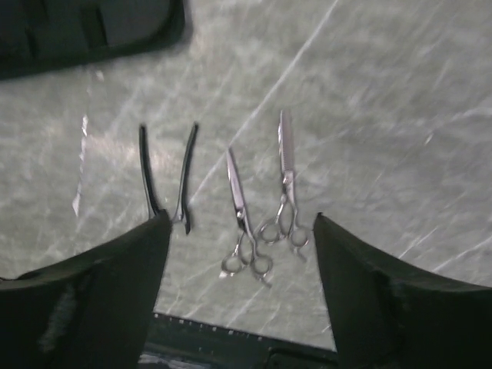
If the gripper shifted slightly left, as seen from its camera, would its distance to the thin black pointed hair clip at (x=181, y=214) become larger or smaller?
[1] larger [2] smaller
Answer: 2
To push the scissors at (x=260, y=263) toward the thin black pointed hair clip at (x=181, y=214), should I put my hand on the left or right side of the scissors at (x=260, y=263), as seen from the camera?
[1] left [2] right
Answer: 2
